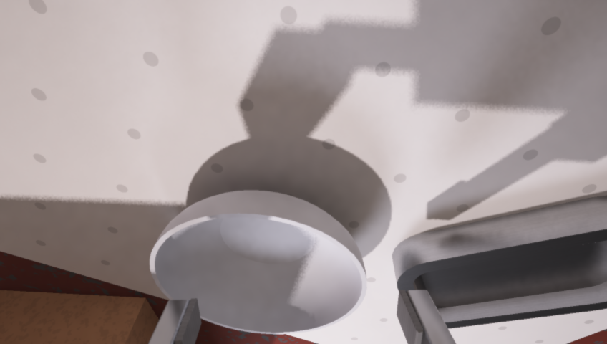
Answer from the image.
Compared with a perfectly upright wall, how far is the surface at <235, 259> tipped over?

Approximately 63 degrees.

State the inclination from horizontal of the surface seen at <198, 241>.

Approximately 36 degrees.

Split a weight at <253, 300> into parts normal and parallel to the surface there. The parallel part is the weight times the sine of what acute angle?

Approximately 58 degrees.

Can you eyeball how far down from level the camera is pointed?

Approximately 50 degrees.

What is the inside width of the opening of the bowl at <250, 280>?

Approximately 8.5 cm.

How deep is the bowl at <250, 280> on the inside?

Approximately 2.6 cm.

